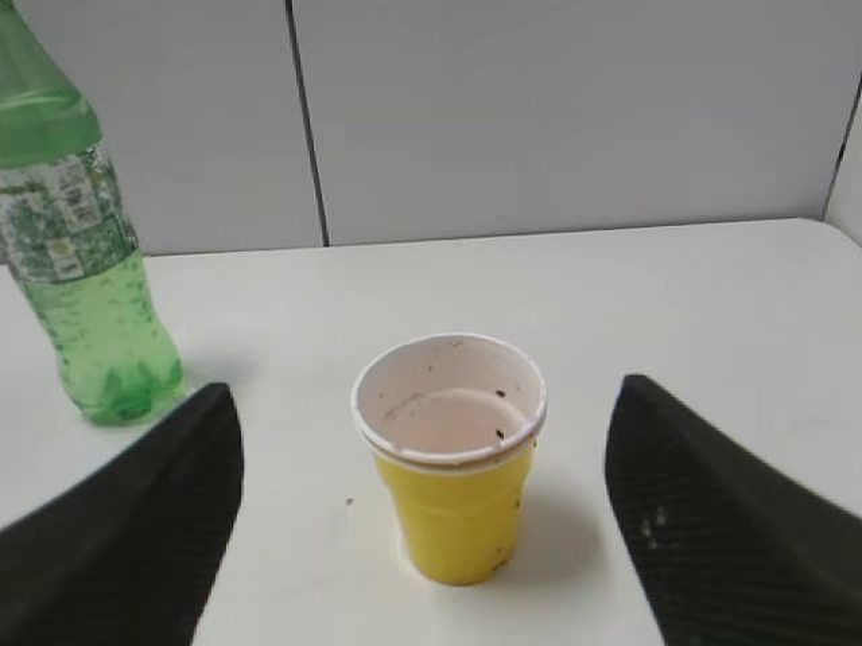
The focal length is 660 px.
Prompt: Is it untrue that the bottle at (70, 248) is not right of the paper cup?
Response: No

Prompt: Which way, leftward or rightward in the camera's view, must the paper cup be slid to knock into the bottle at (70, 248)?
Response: Leftward

